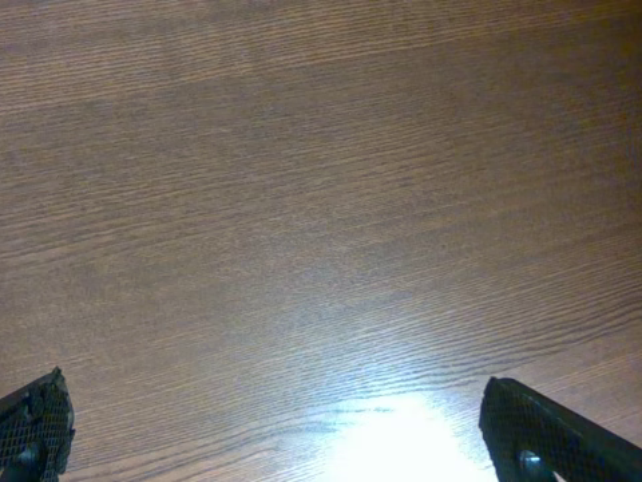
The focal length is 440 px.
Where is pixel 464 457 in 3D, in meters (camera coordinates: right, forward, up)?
(0.118, 0.370, -0.178)

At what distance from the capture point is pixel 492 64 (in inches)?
14.57

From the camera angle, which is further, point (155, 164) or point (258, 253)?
point (258, 253)

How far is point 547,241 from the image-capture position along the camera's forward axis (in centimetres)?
39.1

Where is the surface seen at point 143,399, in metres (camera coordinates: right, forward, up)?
(-0.123, 0.289, -0.110)

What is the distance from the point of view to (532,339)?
0.388 metres

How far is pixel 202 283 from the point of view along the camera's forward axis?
0.300 metres

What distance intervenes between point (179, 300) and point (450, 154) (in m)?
0.239

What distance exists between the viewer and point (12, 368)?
0.863 ft

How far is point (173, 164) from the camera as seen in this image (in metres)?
0.292

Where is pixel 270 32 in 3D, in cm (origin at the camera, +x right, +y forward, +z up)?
(-3.7, 31.2, 15.1)

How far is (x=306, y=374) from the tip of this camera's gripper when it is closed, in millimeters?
240

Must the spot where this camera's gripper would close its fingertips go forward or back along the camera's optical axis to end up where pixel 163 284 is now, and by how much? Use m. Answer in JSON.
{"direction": "forward", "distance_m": 0.197}

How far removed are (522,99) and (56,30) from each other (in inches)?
14.18

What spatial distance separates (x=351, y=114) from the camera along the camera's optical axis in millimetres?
332

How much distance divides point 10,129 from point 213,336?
0.192 m

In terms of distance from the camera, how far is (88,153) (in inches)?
10.83

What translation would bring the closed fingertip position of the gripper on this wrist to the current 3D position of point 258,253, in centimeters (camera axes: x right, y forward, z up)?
(-3.6, 21.8, 2.5)

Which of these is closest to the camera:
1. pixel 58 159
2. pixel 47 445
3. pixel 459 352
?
pixel 47 445

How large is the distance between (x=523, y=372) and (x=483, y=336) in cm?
5.2

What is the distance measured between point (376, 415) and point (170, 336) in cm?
17.0

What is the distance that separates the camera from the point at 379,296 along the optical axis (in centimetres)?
34.2

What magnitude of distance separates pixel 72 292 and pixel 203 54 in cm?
18.7

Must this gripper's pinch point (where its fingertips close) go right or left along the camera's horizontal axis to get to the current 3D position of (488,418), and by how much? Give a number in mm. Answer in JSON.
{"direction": "right", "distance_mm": 46}

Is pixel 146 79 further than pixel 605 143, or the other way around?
pixel 605 143

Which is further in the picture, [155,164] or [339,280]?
[339,280]

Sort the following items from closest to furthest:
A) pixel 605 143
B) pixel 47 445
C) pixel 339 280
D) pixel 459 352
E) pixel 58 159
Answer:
1. pixel 47 445
2. pixel 58 159
3. pixel 339 280
4. pixel 459 352
5. pixel 605 143
